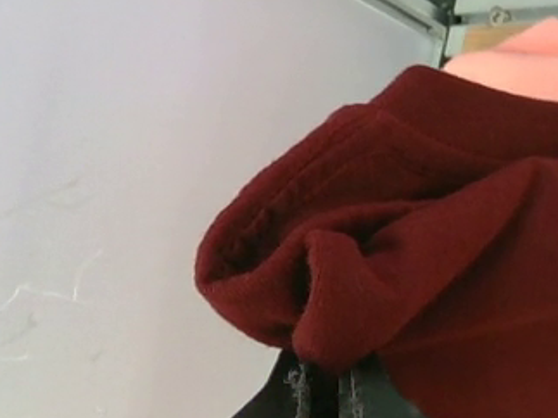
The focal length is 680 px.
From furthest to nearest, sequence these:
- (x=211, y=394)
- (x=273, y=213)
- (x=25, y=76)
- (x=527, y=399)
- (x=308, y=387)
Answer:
1. (x=211, y=394)
2. (x=25, y=76)
3. (x=527, y=399)
4. (x=273, y=213)
5. (x=308, y=387)

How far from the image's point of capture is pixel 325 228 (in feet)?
0.449

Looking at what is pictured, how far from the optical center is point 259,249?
13.9 centimetres

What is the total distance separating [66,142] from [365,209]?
0.823ft

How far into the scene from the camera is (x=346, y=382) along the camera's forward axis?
0.368 feet

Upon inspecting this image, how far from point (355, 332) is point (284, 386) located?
1.8cm

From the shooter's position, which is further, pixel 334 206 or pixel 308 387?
pixel 334 206

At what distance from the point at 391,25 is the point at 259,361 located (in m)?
0.252

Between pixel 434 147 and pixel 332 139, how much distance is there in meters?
0.027

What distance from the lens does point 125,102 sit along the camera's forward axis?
14.79 inches

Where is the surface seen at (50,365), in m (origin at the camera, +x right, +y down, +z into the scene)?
(-0.121, 0.084, 0.370)

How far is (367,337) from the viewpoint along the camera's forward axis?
0.401 ft

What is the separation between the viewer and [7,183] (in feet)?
1.134

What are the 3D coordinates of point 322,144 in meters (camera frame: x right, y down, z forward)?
(0.010, -0.014, 0.149)

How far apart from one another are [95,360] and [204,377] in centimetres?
7.4

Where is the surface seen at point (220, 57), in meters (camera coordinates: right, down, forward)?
(-0.033, -0.087, 0.407)

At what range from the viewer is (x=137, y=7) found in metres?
0.373

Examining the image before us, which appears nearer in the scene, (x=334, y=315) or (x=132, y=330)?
(x=334, y=315)

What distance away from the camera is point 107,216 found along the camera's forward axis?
37.9 centimetres

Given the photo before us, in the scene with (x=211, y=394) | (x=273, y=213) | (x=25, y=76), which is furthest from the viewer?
(x=211, y=394)

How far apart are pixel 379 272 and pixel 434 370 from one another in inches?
1.66

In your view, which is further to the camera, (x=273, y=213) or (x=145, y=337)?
(x=145, y=337)

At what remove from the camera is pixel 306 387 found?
10.8cm
